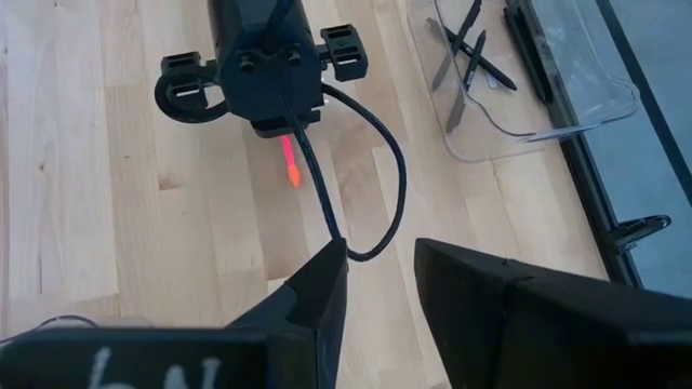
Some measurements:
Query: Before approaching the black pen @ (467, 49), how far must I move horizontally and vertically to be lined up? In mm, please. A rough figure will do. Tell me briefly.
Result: 151 mm to the right and 74 mm up to line up with the black pen @ (467, 49).
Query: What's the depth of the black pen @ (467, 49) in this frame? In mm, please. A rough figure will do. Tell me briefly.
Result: Roughly 458 mm.
